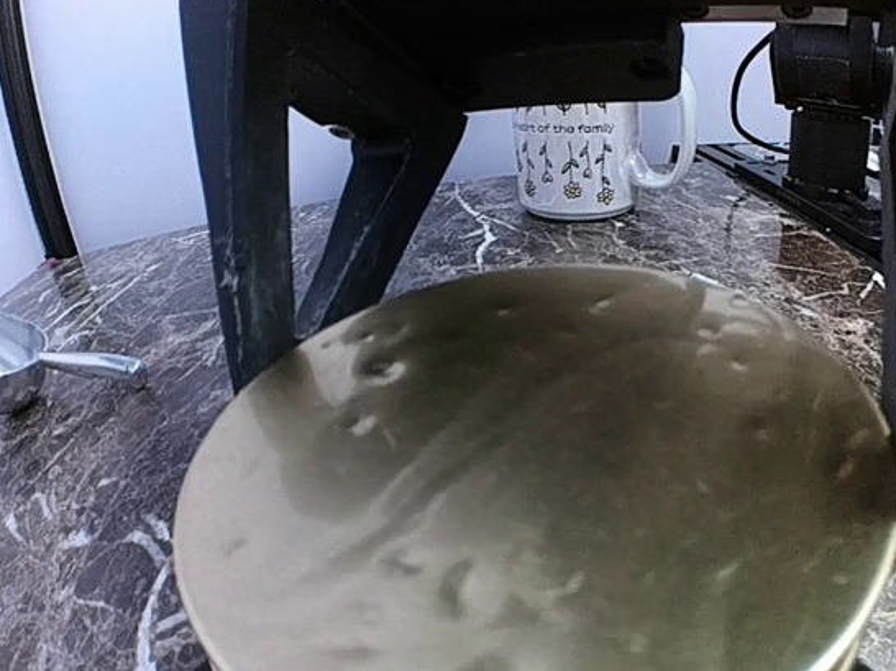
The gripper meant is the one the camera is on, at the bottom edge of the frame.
Prompt: Which way to the metal scoop from the tool tip, left or right?
Response: left

Prompt: The gripper tips — how far from the gold-rimmed round lid located at <534, 501>? No need to be exact. Write numbers in words.
Response: six centimetres

Prompt: How far must you still advance to be level with the metal scoop? No need to be exact. Write numbers in words.
Response: fifteen centimetres

